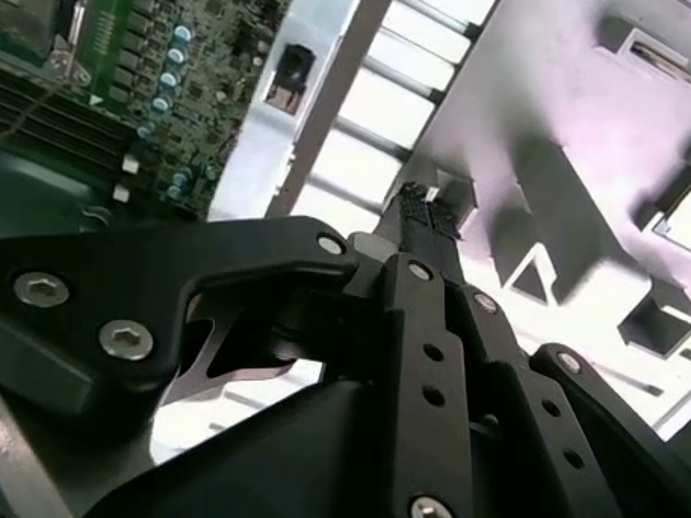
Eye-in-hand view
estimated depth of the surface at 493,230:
380 mm
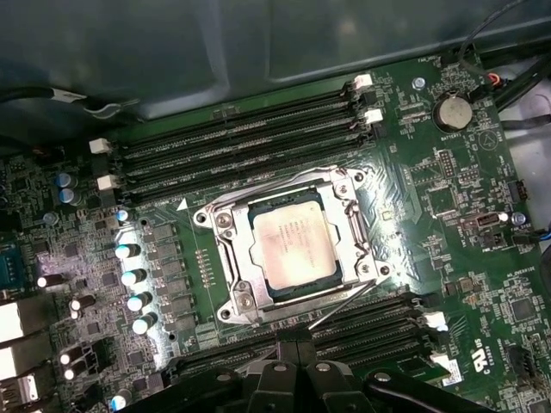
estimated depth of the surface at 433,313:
180 mm
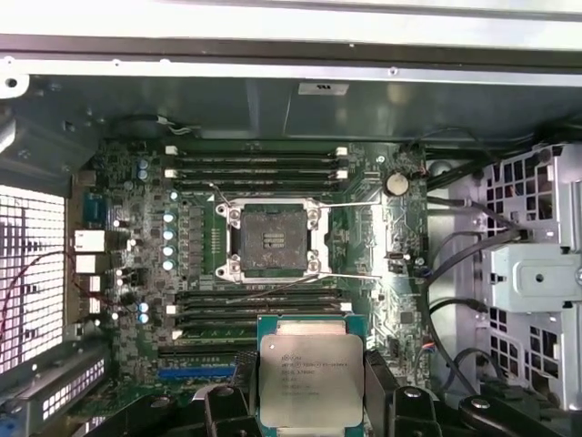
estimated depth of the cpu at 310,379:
147 mm
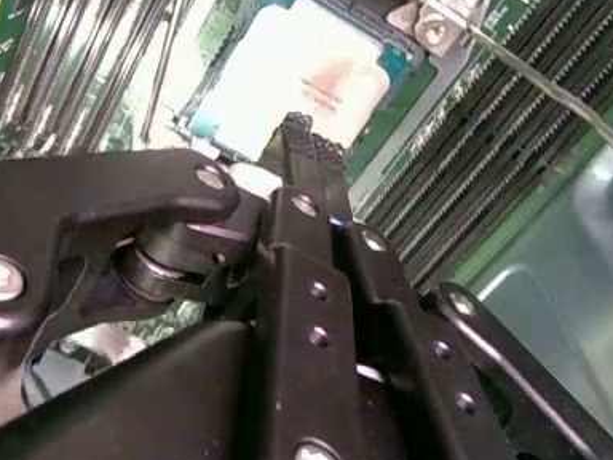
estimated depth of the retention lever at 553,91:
188 mm
